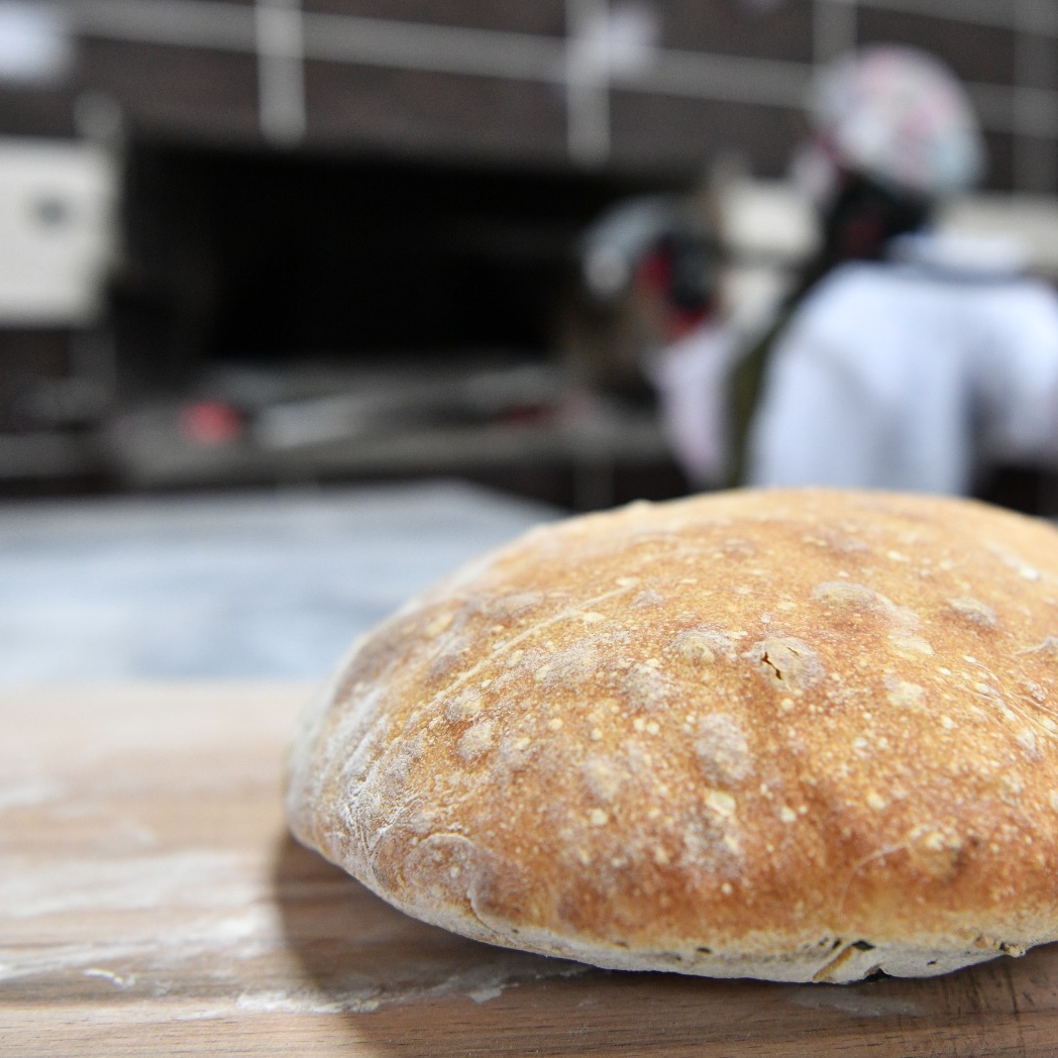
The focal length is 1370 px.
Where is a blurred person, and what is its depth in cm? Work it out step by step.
Location: (909, 312)
Edge pixels: (885, 46), (928, 490)
Span in pixels = √((928 - 885)² + (490 - 46)²) = 446 px
Actual span ≈ 70.0 cm
Distance = focal length × actual span / span in pixels = 1370 × 70.0 / 446 = 215.0 cm
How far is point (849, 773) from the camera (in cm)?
91.0
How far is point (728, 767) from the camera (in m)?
0.912
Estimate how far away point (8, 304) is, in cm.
270.7
